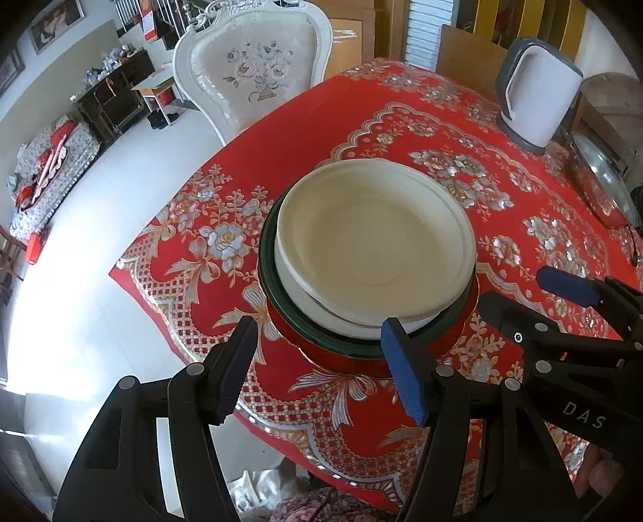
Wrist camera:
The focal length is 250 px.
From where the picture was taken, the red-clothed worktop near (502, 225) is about 10 inches away.
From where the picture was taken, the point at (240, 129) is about 27 inches away.
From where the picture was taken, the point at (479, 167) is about 12 inches away.
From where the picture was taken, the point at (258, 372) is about 8 inches away.
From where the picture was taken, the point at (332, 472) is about 7 inches away.
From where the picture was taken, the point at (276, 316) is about 7 inches away.
